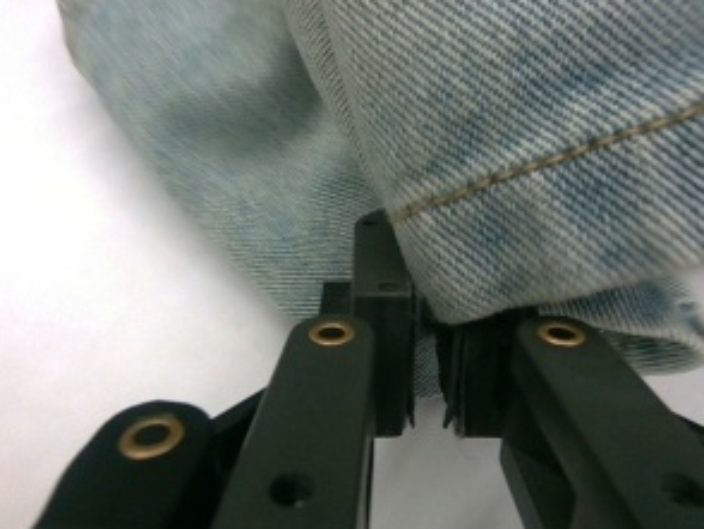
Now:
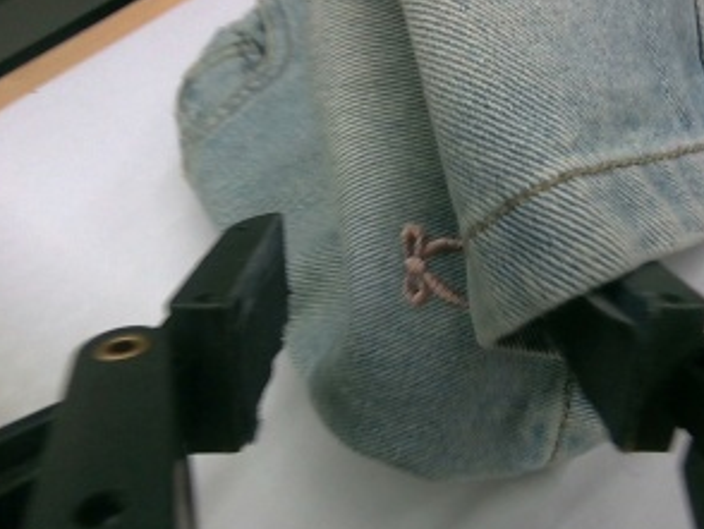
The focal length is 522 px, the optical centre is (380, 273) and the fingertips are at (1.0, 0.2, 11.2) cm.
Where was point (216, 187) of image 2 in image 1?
[117, 91]
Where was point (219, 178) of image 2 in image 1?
[117, 76]
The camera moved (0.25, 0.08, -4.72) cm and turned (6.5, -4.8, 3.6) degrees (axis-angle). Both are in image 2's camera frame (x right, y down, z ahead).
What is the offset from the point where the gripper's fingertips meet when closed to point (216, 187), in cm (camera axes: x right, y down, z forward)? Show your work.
Match in image 1: (117, 91)
Lens distortion: small
Corrected for the turn = (117, 91) rotated by (-6.5, 4.8, -3.6) degrees = (168, 175)
Disparity in x = 168 − 216 = -48 px
Pixels from centre = 168 − 380 = -212 px
Depth = (focal length × move right − pixels from centre × move ahead) ÷ disparity = (522 × 0.25 − (-212) × (-4.72)) ÷ (-48) = (130.5 − 1000.64) ÷ (-48) = -870.14 ÷ (-48) = 18.1 cm
Right of the camera = (x − centre x) × depth ÷ focal length = (216 − 380) × 18.1 ÷ 522 = -5.7 cm
Down from the camera = (y − centre y) × depth ÷ focal length = (187 − 273) × 18.1 ÷ 522 = -3.0 cm
Offset = (right, down, depth) − fingertips = (-5.7, -3.0, 18.1) − (1.0, 0.2, 11.2) = (-6.7, -3.2, 6.9) cm
Would closing now pinch that exact spot? no
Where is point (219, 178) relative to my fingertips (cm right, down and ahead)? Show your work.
Match in image 1: (117, 76)
Lens distortion: small
Corrected for the turn = (117, 76) rotated by (-6.5, 4.8, -3.6) degrees = (168, 161)
Disparity in x = 168 − 219 = -51 px
Pixels from centre = 168 − 380 = -212 px
Depth = (focal length × move right − pixels from centre × move ahead) ÷ disparity = (522 × 0.25 − (-212) × (-4.72)) ÷ (-51) = (130.5 − 1000.64) ÷ (-51) = -870.14 ÷ (-51) = 17.1 cm
Right of the camera = (x − centre x) × depth ÷ focal length = (219 − 380) × 17.1 ÷ 522 = -5.3 cm
Down from the camera = (y − centre y) × depth ÷ focal length = (178 − 273) × 17.1 ÷ 522 = -3.1 cm
Offset = (right, down, depth) − fingertips = (-5.3, -3.1, 17.1) − (1.0, 0.2, 11.2) = (-6.3, -3.3, 5.9) cm
Would closing now pinch that exact spot? no
